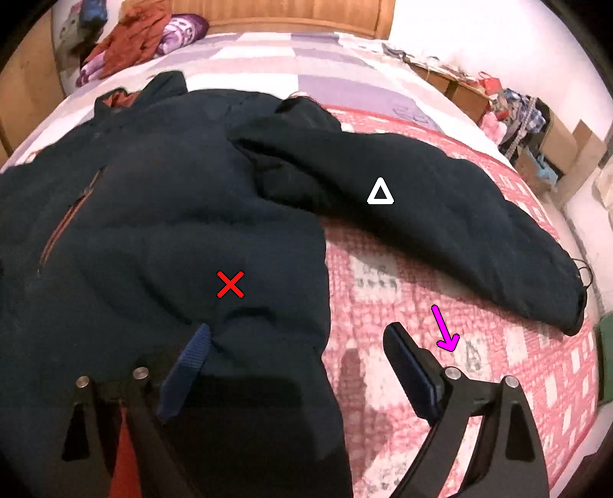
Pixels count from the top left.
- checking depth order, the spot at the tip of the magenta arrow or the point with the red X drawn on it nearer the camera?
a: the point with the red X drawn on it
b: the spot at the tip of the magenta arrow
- a
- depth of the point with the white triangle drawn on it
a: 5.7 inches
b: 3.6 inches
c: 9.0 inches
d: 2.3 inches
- a
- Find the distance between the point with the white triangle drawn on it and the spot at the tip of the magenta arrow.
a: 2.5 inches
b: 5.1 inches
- b
